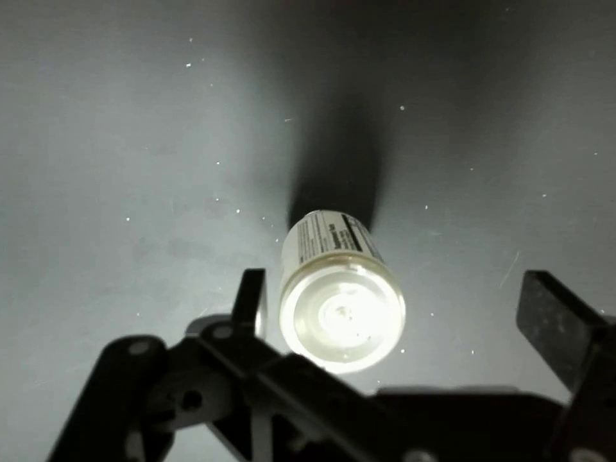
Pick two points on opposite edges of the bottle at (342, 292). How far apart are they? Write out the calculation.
Physical span ≈ 4.7 cm
Endpoints: (280, 290), (402, 295)
Span in pixels = √((402 - 280)² + (295 - 290)²) = 122 px
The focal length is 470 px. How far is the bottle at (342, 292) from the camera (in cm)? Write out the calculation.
Distance from the camera = focal length × physical span / span in pixels = 470 × 4.7 / 122 = 18.1 cm
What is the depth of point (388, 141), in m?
0.269
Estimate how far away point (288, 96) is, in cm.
26.1
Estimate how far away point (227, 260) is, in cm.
28.4
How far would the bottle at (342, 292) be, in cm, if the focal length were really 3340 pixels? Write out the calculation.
Distance from the camera = focal length × physical span / span in pixels = 3340 × 4.7 / 122 = 128.7 cm
